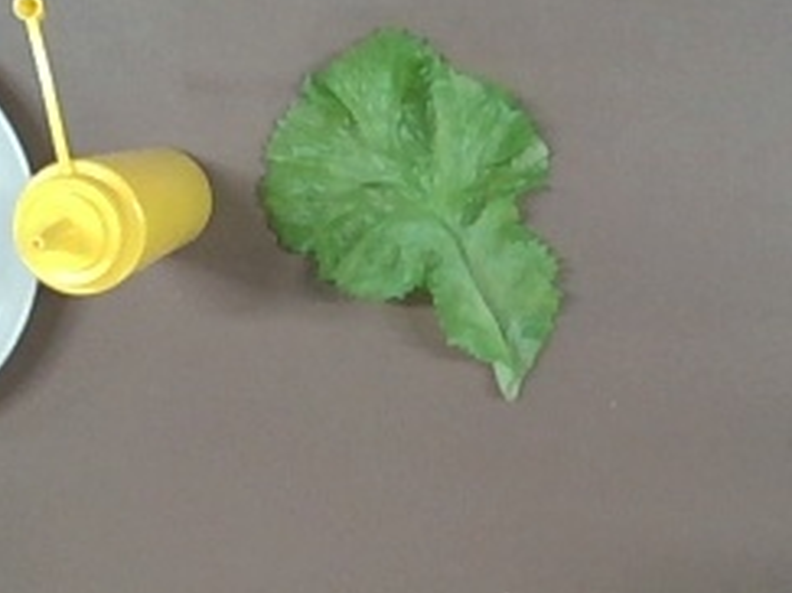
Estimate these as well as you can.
Prompt: In the frame, is the yellow squeeze bottle to the right or to the left of the lettuce leaf?
Response: left

Prompt: For grasp planning: is the width of the lettuce leaf less than 7 centimeters?
Response: No.

